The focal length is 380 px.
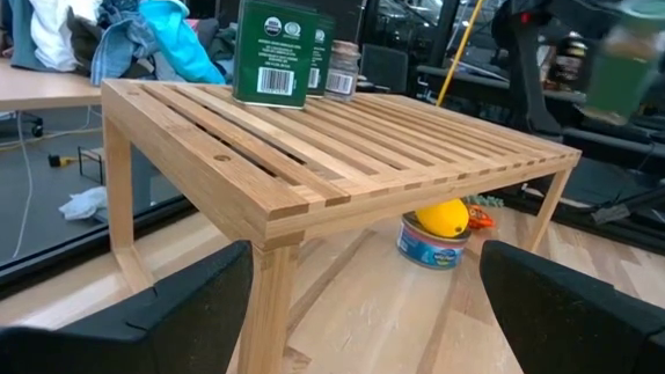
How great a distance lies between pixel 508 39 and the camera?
0.72 m

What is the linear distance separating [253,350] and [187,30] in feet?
4.14

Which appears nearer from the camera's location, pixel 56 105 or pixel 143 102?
pixel 143 102

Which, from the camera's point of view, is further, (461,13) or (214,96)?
(461,13)

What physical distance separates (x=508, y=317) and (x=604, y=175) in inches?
45.38

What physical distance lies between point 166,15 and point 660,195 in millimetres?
1319

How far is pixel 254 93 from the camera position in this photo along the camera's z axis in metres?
0.30

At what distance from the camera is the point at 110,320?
60 millimetres

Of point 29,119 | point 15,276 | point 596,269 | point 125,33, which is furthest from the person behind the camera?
point 29,119

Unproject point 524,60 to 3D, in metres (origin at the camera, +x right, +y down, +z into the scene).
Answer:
(0.349, -0.230, 0.688)

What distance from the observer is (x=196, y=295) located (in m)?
0.07

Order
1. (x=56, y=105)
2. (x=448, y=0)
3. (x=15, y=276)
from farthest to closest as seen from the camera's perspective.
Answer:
1. (x=448, y=0)
2. (x=56, y=105)
3. (x=15, y=276)

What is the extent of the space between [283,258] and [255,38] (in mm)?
199

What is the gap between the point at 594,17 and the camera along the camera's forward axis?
0.57 m

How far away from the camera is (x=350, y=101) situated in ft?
1.36

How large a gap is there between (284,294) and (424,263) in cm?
31.5

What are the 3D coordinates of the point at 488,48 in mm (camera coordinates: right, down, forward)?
(477, -426, 1159)

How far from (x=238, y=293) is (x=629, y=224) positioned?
0.79 meters

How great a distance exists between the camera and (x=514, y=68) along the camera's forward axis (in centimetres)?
69.9

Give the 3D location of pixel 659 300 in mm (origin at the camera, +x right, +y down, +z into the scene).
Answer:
(413, 143, 471)

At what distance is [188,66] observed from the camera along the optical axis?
1212 millimetres

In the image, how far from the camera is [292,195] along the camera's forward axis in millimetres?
151

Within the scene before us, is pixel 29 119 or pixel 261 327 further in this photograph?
pixel 29 119
